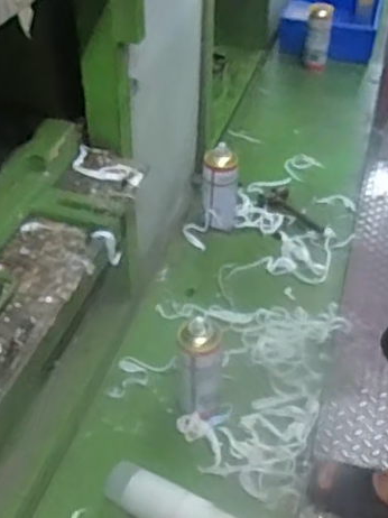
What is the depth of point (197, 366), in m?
0.956
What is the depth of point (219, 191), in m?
1.315
